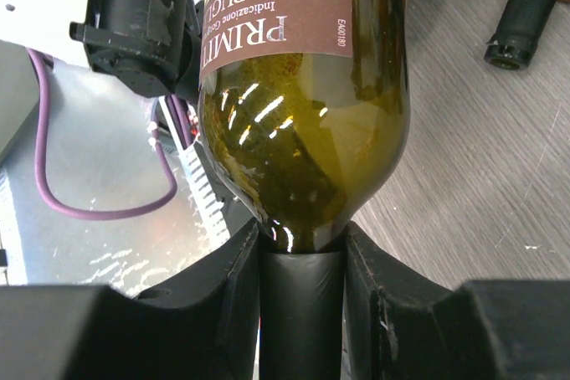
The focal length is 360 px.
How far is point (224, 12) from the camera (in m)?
0.107
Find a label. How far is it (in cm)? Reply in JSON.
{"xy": [272, 16], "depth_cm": 10.0}
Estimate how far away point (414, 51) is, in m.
0.303
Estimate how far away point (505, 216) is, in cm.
25.8
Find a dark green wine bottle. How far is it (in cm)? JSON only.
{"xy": [304, 110], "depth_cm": 9.9}
